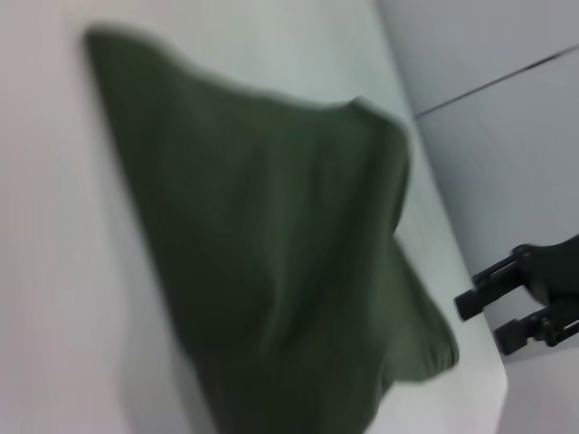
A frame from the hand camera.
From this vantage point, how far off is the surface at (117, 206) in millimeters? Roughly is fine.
229 mm
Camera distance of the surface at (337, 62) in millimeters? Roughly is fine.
542 mm
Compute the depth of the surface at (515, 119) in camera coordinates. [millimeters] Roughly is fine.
753 mm
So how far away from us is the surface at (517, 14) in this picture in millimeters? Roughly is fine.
733 mm
